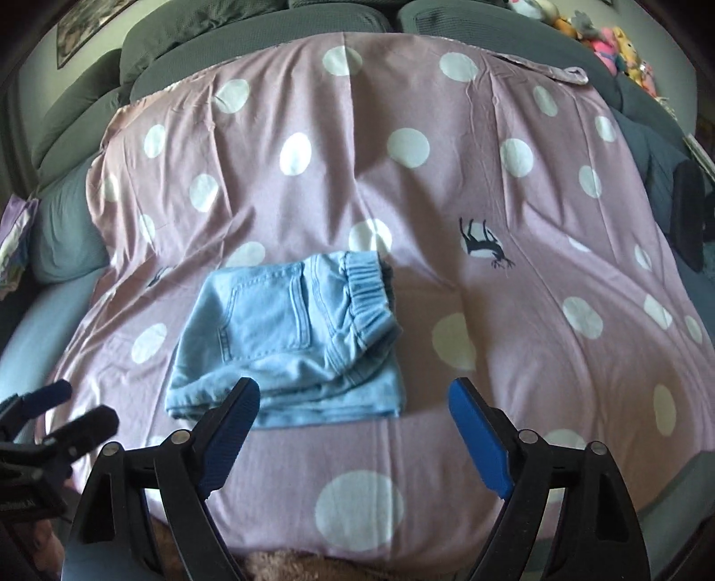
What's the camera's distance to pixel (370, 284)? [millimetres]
~229 millimetres

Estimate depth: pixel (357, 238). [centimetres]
~37.4 centimetres

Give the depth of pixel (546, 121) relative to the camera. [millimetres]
~336 millimetres

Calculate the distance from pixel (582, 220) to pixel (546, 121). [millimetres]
~198 millimetres

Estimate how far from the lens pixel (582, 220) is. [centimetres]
~36.3 centimetres

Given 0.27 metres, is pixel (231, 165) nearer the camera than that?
No

